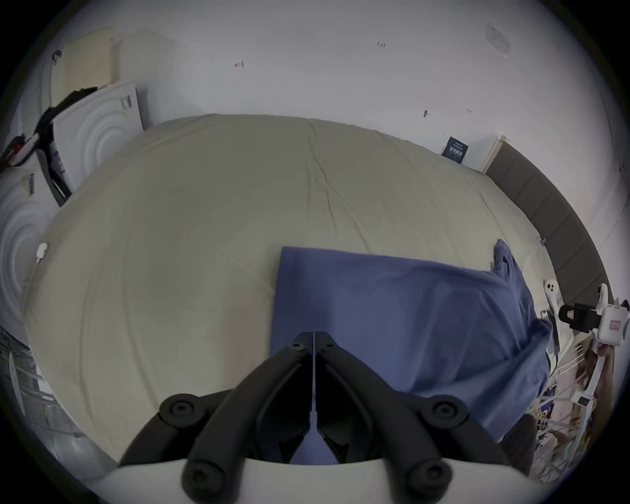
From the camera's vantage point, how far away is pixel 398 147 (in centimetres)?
63.4

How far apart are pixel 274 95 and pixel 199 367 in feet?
3.513

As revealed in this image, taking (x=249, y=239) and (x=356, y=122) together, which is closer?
(x=249, y=239)

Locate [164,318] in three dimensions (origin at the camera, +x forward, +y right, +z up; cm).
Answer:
(15.8, -17.1, -7.5)

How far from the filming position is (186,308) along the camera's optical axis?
171 millimetres

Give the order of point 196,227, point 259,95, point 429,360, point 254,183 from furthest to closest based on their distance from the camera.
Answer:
1. point 259,95
2. point 254,183
3. point 196,227
4. point 429,360

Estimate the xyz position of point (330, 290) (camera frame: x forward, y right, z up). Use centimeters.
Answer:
(19.6, 1.6, -4.0)

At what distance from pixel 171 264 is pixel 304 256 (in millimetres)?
177

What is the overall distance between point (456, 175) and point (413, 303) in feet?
2.442

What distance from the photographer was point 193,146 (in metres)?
0.399

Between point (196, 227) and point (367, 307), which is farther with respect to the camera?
point (196, 227)

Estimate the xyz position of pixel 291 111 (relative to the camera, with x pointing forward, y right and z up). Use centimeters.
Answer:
(77.3, -12.4, 72.4)

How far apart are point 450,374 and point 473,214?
0.488 meters

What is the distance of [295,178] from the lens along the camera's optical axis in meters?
0.344

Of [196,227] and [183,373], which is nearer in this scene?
[183,373]

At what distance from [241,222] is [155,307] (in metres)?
0.167

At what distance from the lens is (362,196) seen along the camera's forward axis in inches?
13.55

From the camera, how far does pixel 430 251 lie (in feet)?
0.946

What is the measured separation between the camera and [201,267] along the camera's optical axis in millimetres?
204

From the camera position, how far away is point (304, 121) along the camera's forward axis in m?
0.638

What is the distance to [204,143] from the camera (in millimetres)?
415

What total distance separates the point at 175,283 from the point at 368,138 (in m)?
0.757

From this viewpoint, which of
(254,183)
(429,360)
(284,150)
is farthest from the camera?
(284,150)
